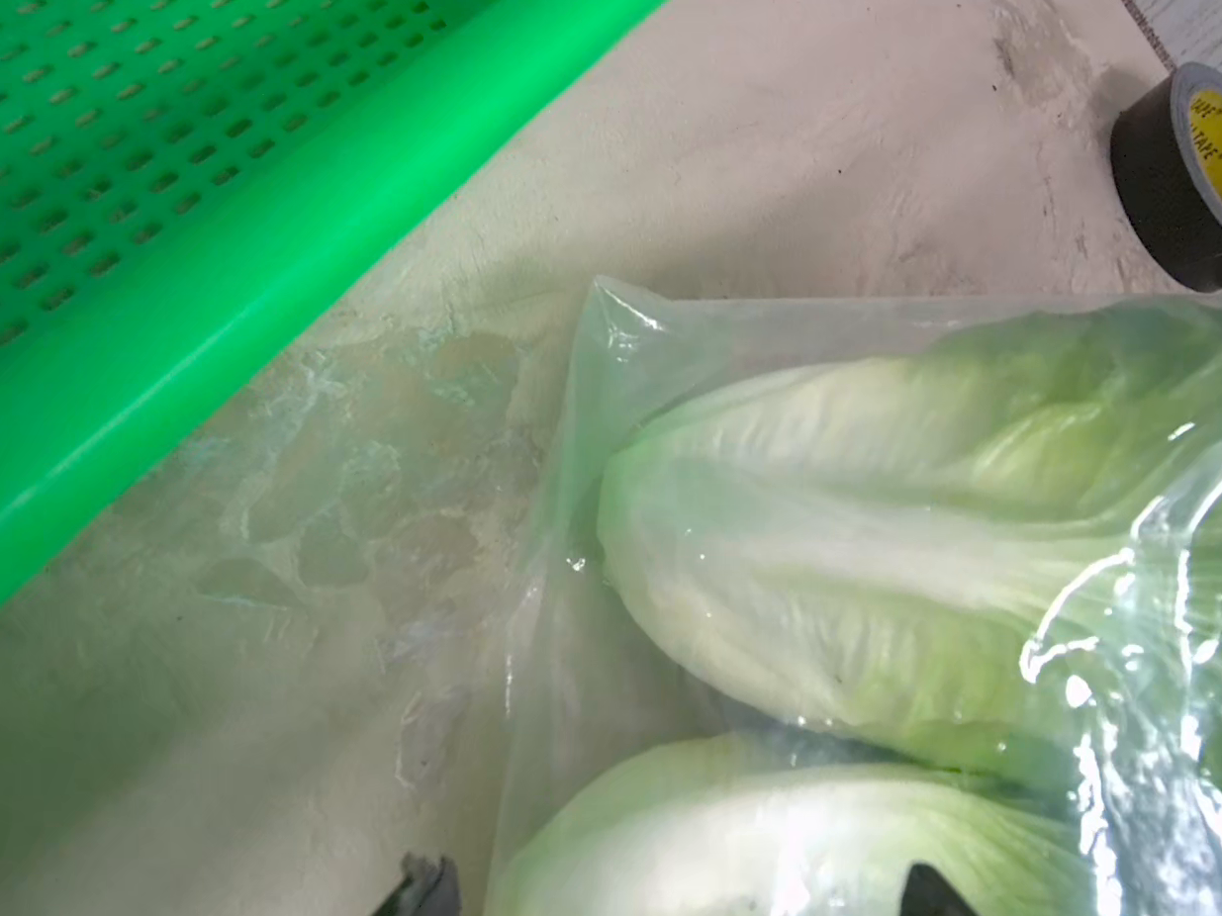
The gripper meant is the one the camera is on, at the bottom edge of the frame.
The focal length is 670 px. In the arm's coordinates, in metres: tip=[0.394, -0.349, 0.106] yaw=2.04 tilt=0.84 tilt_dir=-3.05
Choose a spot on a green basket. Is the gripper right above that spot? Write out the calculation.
Green basket: at (98, 152)
Spot straight below the gripper: (553, 823)
Error right in the image: about -0.117 m
Error up in the image: about 0.142 m
Image right, in the arm's axes = (cos(yaw), sin(yaw)) = (cos(2.04), sin(2.04)) = (-0.452, 0.892)
Image up, in the arm's axes = (-sin(yaw), cos(yaw)) = (-0.892, -0.452)
Move = error right * image right + error up * image up = -0.117 * (-0.452, 0.892) + 0.142 * (-0.892, -0.452) = (-0.074, -0.169) m
New position = tip + move = (0.394, -0.349) + (-0.074, -0.169) = (0.320, -0.518) m
Distance to move = sqrt((-0.074)^2 + (-0.169)^2) = 0.184 m
Lined up (within 0.02 m)? 0.184 >= 0.02, so no
